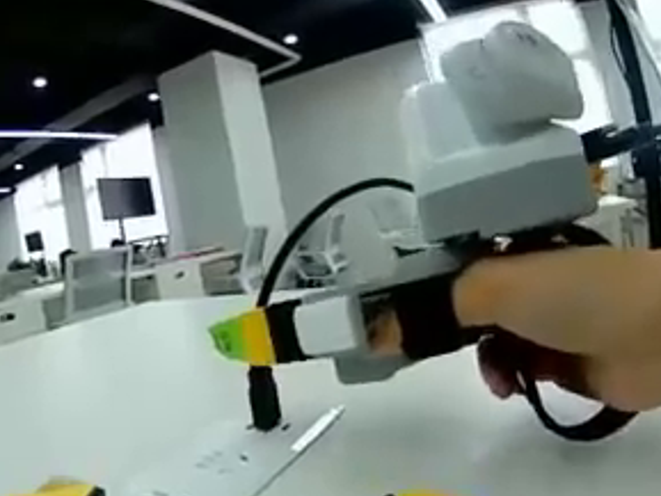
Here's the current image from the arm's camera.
<question>Which of the spot at (383, 353) and the spot at (520, 275) is at the greater distance from the camera?</question>
<answer>spot at (383, 353)</answer>
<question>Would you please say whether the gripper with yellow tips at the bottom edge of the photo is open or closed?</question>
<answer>The gripper is open, as its two yellow tips are apart.</answer>
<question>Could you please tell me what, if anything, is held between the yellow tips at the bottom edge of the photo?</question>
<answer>Nothing that can be seen</answer>
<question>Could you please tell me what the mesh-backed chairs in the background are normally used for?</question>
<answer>They are normally used for sitting on, such as while working at a desk.</answer>
<question>Estimate how far from the lens the white power strip @ (202, 494) is. Report lengths in m.</question>
<answer>0.19</answer>
